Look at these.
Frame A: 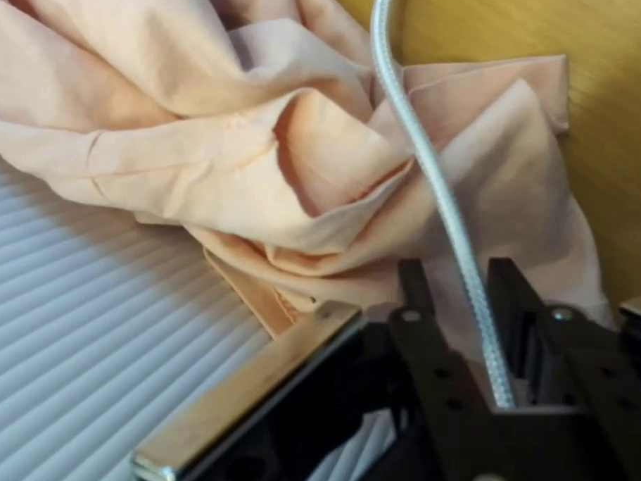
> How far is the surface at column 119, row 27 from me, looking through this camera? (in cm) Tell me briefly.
That's 16.3 cm.
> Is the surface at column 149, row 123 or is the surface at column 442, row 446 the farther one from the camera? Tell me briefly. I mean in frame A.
The surface at column 149, row 123, it's more distant.
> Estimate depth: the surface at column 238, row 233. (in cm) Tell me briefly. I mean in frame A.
The camera is 16.9 cm from the surface at column 238, row 233.
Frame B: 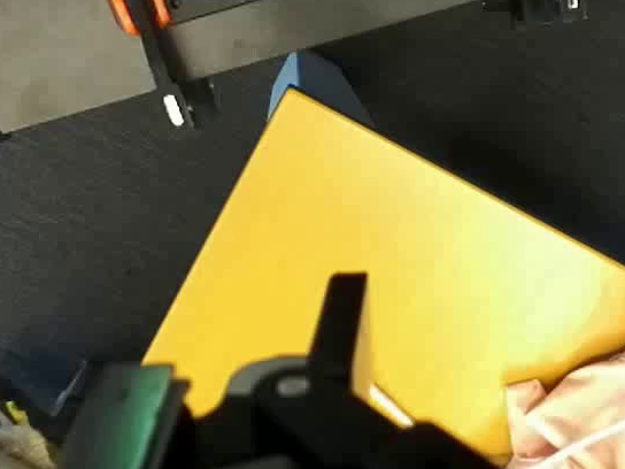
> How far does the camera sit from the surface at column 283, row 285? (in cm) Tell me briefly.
Roughly 62.6 cm.
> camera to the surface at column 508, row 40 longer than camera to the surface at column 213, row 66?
Yes.
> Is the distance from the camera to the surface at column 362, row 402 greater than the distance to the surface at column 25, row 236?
No.
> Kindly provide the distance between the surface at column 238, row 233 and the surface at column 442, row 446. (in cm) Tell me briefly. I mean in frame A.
Somewhere around 10.9 cm.
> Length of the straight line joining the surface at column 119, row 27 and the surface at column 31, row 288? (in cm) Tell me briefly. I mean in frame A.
Somewhere around 8.1 cm.
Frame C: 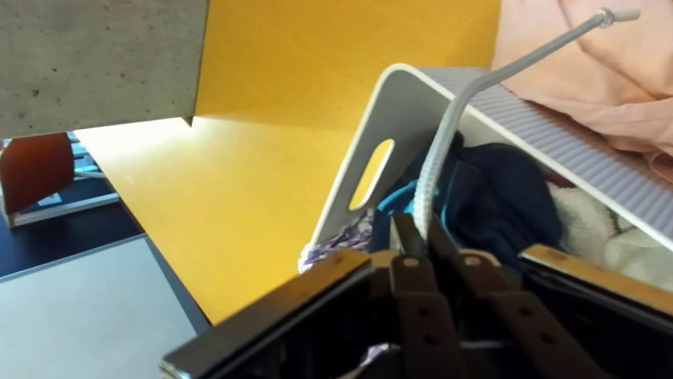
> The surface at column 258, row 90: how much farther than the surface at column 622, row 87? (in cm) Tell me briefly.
By about 42.8 cm.
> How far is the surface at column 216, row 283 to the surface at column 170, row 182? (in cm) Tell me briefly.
Approximately 27.7 cm.
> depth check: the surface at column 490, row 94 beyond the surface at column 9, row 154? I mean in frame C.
No.
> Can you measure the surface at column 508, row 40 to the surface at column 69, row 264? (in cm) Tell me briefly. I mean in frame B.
75.3 cm
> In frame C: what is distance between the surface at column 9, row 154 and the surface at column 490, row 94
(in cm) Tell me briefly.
About 281.7 cm apart.
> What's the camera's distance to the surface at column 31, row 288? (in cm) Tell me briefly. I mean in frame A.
Approximately 15.6 cm.
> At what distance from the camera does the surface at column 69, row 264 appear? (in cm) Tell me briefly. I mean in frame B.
136.0 cm from the camera.
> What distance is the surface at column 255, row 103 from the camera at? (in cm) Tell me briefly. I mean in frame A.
16.6 cm.
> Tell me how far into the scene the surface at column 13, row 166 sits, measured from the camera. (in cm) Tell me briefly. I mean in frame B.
Somewhere near 131.5 cm.
